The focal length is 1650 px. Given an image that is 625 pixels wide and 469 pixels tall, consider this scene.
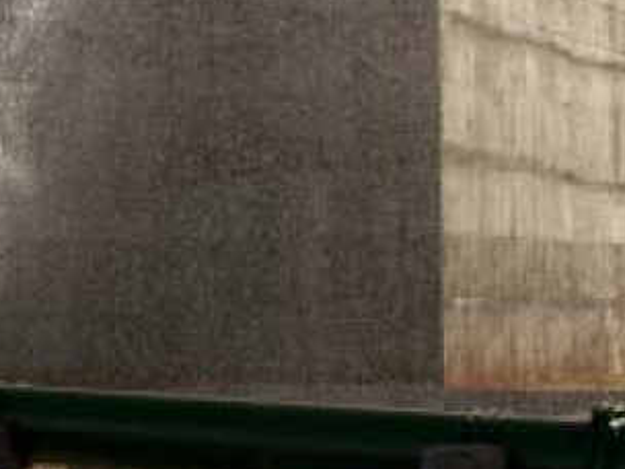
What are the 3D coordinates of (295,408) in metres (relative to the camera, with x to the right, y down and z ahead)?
(-0.06, 0.63, 6.01)

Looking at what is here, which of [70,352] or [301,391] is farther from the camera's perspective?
[70,352]

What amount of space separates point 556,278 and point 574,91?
3009 mm

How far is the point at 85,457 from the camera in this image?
633 cm

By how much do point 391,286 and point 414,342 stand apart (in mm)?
695

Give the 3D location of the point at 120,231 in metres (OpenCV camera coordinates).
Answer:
(-2.50, -0.04, 21.43)

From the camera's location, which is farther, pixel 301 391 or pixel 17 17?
pixel 17 17

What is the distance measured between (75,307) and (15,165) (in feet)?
6.73

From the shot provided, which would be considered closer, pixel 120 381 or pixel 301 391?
pixel 301 391

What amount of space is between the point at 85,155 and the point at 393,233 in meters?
4.76

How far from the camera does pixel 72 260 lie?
21.8 metres

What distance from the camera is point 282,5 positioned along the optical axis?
786 inches

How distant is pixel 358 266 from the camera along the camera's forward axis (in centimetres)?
1928

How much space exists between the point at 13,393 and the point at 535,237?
15.6m

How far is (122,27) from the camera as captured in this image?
21.3 m

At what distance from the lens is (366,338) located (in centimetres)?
1910

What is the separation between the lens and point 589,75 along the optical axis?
2397 centimetres

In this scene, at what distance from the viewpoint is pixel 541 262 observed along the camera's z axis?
2160cm

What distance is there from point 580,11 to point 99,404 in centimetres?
1848

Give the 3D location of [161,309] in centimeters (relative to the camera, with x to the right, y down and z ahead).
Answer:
(-194, 96, 2114)

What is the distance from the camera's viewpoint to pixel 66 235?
2187 cm
